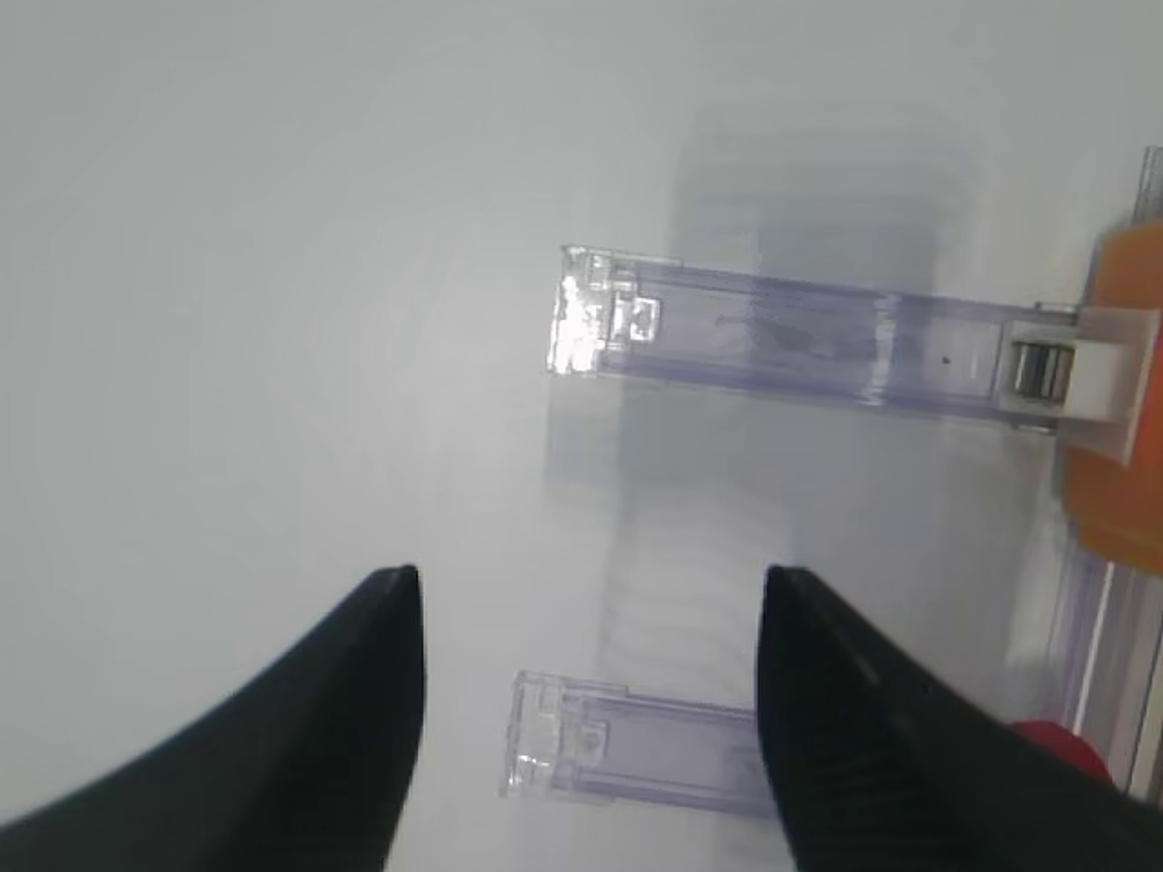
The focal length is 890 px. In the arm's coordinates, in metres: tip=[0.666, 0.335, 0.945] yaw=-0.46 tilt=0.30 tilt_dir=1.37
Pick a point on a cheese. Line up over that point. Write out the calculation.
Cheese: pixel (1118, 400)
Spot straight below the gripper: (623, 440)
Error right in the picture: about 0.125 m
Error up in the picture: about 0.017 m
Picture right, in the arm's axes = (cos(yaw), sin(yaw)) = (cos(-0.46), sin(-0.46)) = (0.896, -0.444)
Picture up, in the arm's axes = (-sin(yaw), cos(yaw)) = (0.444, 0.896)
Move = error right * picture right + error up * picture up = 0.125 * (0.896, -0.444) + 0.017 * (0.444, 0.896) = (0.120, -0.040) m
New position = tip + move = (0.666, 0.335) + (0.120, -0.040) = (0.786, 0.295) m
Length of the move = sqrt(0.120^2 + (-0.040)^2) = 0.126 m
Already lined up (within 0.02 m)? 0.126 >= 0.02, so no
